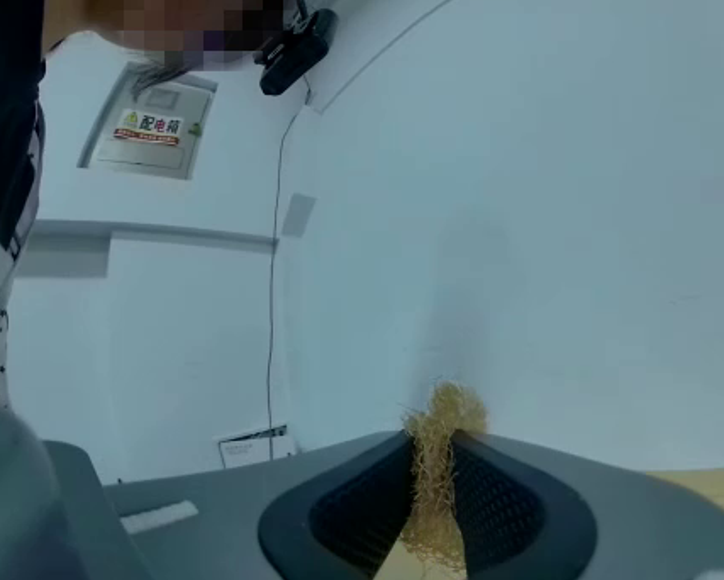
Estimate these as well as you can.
camera to pixel (428, 241) distance pls
=> Depth: 63.7 cm.
Of pixel (456, 194) and pixel (416, 492), is the latter farther from the camera?
=> no
is pixel (382, 251) more distant from the lens than pixel (643, 373)
=> yes
Let me know the depth of pixel (628, 338).
=> Close to 27.6 cm.
Range to pixel (434, 518)?
=> About 7.6 cm.
Can you measure pixel (428, 241) to pixel (628, 338)?
=> My estimate is 49.3 cm.
